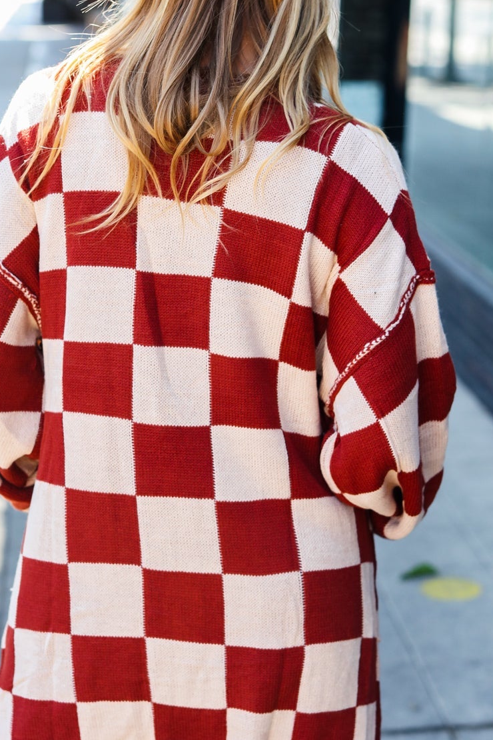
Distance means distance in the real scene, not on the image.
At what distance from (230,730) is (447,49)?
648 centimetres

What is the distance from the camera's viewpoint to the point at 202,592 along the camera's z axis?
1.74 meters

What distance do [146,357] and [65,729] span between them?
1.81 ft

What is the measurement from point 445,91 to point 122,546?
6323 millimetres

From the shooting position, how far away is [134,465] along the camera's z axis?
1730 millimetres

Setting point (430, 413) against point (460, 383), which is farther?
point (460, 383)

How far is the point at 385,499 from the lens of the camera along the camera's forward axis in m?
1.76

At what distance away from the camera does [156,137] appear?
1608mm

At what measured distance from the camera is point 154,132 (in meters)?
1.60

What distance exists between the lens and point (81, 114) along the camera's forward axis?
169 cm

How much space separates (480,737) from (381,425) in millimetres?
2030

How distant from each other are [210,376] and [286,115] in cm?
35

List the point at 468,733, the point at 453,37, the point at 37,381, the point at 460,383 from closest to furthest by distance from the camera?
1. the point at 37,381
2. the point at 468,733
3. the point at 460,383
4. the point at 453,37

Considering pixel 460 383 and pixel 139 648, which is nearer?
pixel 139 648

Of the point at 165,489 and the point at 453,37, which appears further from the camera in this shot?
the point at 453,37

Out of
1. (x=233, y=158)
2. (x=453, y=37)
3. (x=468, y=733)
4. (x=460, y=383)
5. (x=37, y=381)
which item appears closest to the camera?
(x=233, y=158)

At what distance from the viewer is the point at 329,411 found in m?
1.76

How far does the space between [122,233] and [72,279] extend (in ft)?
0.33

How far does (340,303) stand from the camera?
166 centimetres

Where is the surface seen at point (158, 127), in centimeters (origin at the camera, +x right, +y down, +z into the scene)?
(-11, -30, 160)

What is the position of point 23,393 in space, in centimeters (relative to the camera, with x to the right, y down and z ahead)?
(-33, 4, 190)

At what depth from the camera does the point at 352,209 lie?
163 cm

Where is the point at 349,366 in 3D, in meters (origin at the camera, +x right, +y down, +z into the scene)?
(0.13, 0.00, 1.67)
